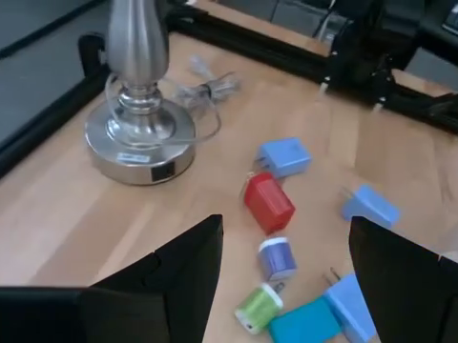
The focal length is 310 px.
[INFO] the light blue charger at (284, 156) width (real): 0.06 m.
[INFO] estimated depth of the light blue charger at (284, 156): 0.40 m.
